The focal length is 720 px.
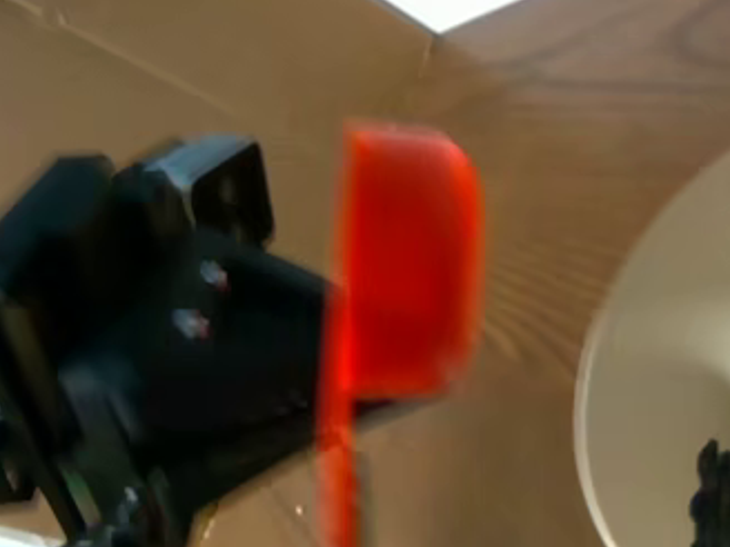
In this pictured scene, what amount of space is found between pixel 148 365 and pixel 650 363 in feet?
0.64

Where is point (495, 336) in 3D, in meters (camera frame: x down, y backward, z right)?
(0.048, -0.539, 0.099)

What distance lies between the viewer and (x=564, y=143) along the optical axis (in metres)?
0.56

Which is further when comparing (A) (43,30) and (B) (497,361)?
(A) (43,30)

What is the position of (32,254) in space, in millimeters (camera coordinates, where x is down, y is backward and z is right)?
(-4, -159, -71)

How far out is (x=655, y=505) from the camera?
245 mm

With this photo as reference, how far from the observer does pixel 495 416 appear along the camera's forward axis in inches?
19.46

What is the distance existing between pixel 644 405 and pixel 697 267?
0.185 ft

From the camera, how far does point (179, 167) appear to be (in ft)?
0.72

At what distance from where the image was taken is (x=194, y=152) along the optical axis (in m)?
0.23

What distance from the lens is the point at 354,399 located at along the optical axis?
163 mm

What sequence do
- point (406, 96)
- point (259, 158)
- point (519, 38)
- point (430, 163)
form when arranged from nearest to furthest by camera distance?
1. point (430, 163)
2. point (259, 158)
3. point (519, 38)
4. point (406, 96)

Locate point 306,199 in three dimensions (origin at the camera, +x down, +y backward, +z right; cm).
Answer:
(-9.8, -95.8, -7.5)

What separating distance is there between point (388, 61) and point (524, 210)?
46.1 centimetres

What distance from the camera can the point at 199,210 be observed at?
0.22 metres

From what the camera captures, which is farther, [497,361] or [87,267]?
[497,361]

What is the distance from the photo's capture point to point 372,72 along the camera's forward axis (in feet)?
3.15

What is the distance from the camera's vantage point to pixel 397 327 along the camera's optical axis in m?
0.15

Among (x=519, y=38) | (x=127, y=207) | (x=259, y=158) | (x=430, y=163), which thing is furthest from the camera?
(x=519, y=38)

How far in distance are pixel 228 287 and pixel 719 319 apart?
19.3 cm

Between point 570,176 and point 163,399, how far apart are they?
0.44 m

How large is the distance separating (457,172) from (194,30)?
0.81 m

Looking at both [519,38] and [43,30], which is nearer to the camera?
[519,38]
